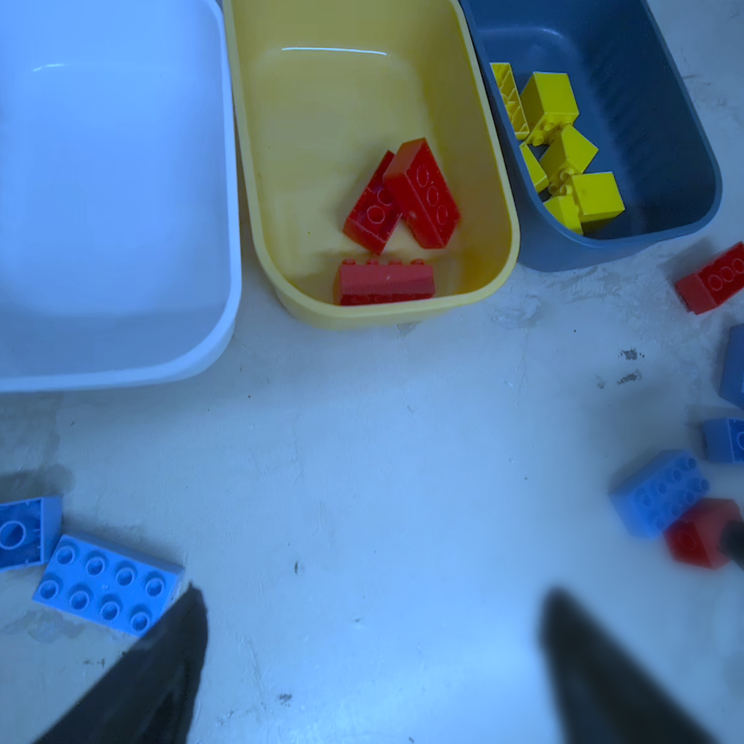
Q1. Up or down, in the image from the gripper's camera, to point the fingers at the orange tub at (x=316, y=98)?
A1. up

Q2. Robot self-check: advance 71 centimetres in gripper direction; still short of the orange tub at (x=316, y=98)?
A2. no

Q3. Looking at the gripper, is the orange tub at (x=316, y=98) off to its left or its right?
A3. left

